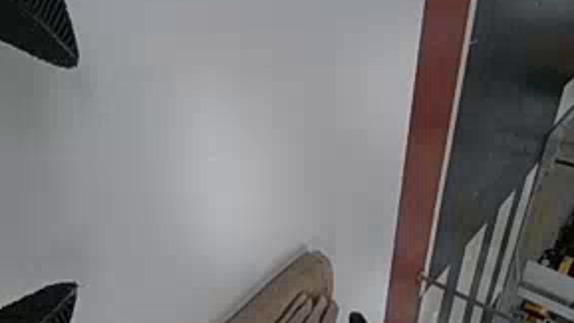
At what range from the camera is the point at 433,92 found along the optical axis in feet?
8.78

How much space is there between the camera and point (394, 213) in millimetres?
622

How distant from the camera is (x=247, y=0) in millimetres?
308

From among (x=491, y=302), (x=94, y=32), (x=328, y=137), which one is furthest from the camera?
(x=491, y=302)

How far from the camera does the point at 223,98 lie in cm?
31.6

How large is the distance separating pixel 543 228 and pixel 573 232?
2.47 metres

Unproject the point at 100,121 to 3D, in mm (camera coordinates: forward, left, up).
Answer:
(246, 111, 24)

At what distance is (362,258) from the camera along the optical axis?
58.6 centimetres

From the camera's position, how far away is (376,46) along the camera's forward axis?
0.46 meters

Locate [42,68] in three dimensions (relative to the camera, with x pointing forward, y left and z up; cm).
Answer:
(21.4, 12.7, 4.9)

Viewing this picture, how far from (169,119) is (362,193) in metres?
0.31

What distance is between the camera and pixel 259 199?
15.00 inches

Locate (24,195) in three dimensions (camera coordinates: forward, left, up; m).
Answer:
(0.223, 0.144, -0.018)

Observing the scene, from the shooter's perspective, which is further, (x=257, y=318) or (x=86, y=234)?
(x=257, y=318)

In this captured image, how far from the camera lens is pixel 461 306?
4.85 metres

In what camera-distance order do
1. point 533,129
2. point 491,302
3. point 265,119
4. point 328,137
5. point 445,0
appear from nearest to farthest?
point 265,119 → point 328,137 → point 445,0 → point 533,129 → point 491,302

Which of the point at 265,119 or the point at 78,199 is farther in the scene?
the point at 265,119

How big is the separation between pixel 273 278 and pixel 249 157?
14.7 cm

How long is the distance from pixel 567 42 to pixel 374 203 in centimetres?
557.3

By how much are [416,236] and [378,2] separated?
2.94 m

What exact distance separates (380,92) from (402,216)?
250.4 cm

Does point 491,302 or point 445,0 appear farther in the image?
point 491,302

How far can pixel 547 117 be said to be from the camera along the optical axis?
17.985ft
